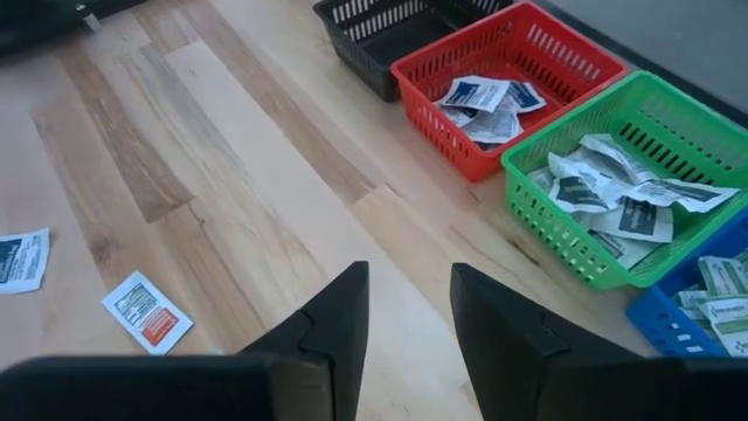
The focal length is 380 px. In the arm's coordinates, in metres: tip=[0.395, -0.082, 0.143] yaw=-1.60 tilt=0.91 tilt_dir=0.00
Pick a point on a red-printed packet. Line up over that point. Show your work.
Red-printed packet: at (146, 311)
Where the gripper would land: (399, 366)
Error right in the image ≈ -0.172 m
Error up in the image ≈ 0.035 m
Image right, in the arm's axes = (cos(yaw), sin(yaw)) = (cos(-1.60), sin(-1.60)) = (-0.029, -1.000)
Image up, in the arm's axes = (-sin(yaw), cos(yaw)) = (1.000, -0.029)
Move = error right · image right + error up · image up = -0.172 · (-0.029, -1.000) + 0.035 · (1.000, -0.029) = (0.040, 0.171) m
Target = tip + move = (0.395, -0.082) + (0.040, 0.171) = (0.435, 0.089) m
Distance to move = √(0.040² + 0.171²) = 0.176 m
Lined up already (within 0.02 m)? 0.176 ≥ 0.02, so no
